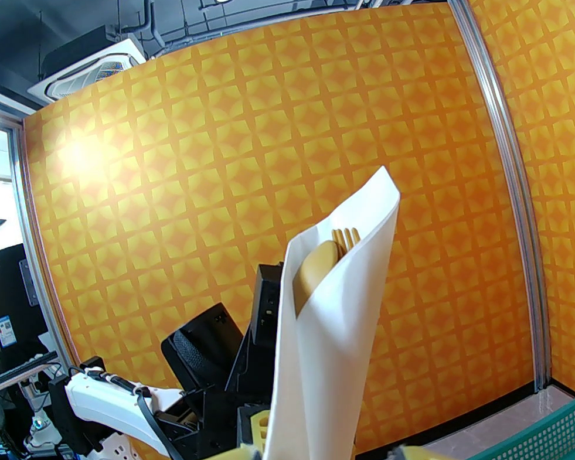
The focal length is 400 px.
Q1. What's the camera's distance to the surface at [51, 1] (mm)? No need to be exact.
A1. 2131 mm from the camera.

Q2. Relative to the camera, is the surface at [534, 391] farther off than the surface at [540, 10]? Answer yes or no.
A2. Yes.

Q3. What's the camera's distance to the surface at [335, 99] (mm)? No need to be exact.
A3. About 722 mm from the camera.

Q4. How far apart, point to point, are the surface at [504, 224] and the surface at [51, 1] (mm)? No need to be exact.
A4. Approximately 3219 mm.

Q5. If you measured straight from the surface at [497, 73] to the surface at [534, 391] with a ruler, what would you get (mm)? No need to be exact.
A5. Approximately 754 mm.

Q6. The surface at [362, 177]: more than 600 mm from the lens or not? Answer yes or no.
A6. Yes.

Q7. Please tell me the depth of the surface at [504, 224] as seen from the camera. Report lengths in mm. No need to be exact.
A7. It's 752 mm away.

